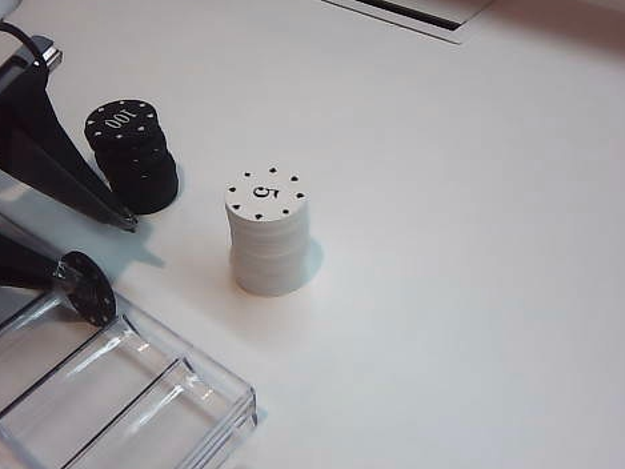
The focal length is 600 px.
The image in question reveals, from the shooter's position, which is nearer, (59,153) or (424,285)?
(59,153)

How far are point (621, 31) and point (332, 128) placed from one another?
0.257m

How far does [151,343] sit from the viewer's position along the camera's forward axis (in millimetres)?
289

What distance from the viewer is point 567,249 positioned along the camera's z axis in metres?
0.324

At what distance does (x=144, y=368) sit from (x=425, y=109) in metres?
0.258

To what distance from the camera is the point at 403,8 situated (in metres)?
0.531

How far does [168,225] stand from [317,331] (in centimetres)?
11.5

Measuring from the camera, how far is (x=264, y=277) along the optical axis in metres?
0.297

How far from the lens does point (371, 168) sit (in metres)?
0.378

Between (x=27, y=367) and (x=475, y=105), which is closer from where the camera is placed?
(x=27, y=367)

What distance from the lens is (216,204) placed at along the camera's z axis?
0.360 meters

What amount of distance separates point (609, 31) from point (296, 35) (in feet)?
0.812

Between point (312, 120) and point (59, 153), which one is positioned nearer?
point (59, 153)

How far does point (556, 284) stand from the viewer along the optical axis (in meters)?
0.307

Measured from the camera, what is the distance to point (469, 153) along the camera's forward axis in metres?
0.385

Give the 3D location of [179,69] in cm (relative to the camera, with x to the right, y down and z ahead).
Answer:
(-10.4, -12.8, 47.3)

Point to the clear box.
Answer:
[181,447]

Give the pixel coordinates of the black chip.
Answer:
(88, 289)

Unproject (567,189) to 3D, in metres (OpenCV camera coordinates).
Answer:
(0.148, -0.026, 0.358)
